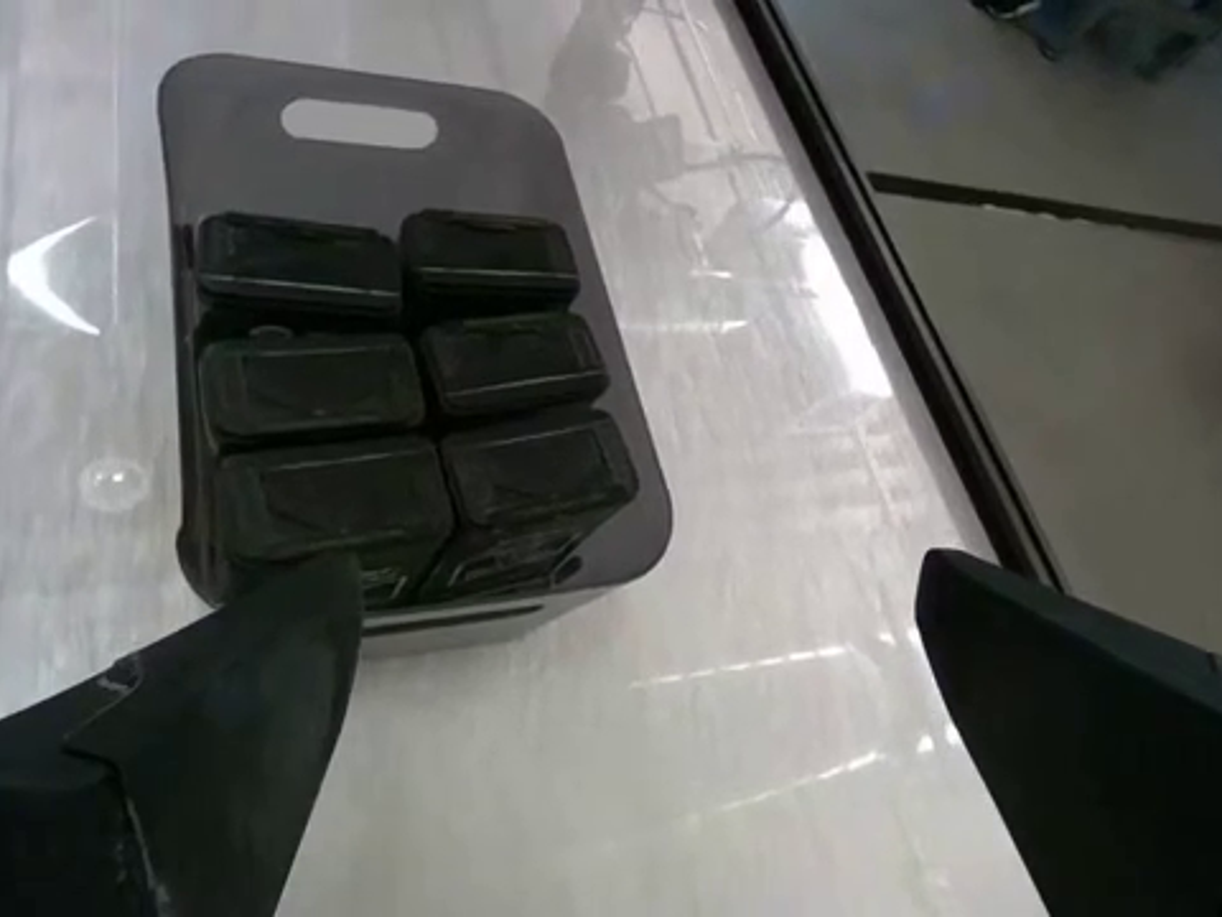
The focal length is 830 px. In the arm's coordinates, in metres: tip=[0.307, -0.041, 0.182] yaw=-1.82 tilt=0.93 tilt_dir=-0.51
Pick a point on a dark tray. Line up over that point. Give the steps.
Dark tray: pixel (408, 103)
Where the gripper would land: (415, 798)
Gap right in the image ≈ -0.041 m
Gap up in the image ≈ 0.230 m
Image right, in the arm's axes = (cos(yaw), sin(yaw)) = (cos(-1.82), sin(-1.82)) = (-0.247, -0.969)
Image up, in the arm's axes = (-sin(yaw), cos(yaw)) = (0.969, -0.247)
Move = gap right × image right + gap up × image up = -0.041 × (-0.247, -0.969) + 0.230 × (0.969, -0.247) = (0.233, -0.017) m
Target = tip + move = (0.307, -0.041) + (0.233, -0.017) = (0.540, -0.058) m
Length of the move = √(0.233² + (-0.017)²) = 0.234 m
Lined up already (within 0.02 m)? 0.234 ≥ 0.02, so no
